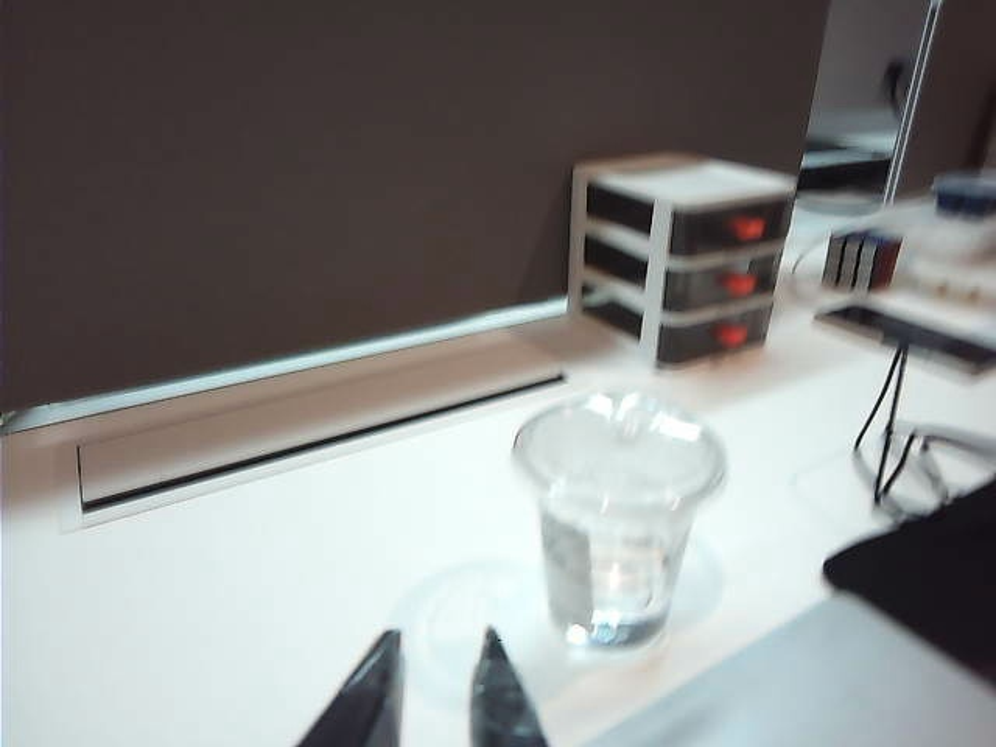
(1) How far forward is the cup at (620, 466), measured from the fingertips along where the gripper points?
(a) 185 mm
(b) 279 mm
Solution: (a)
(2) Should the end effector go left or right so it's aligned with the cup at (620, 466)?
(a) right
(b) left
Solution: (a)
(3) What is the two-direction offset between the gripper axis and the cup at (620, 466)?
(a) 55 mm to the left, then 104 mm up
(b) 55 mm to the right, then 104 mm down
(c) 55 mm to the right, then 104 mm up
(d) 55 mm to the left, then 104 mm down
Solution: (b)
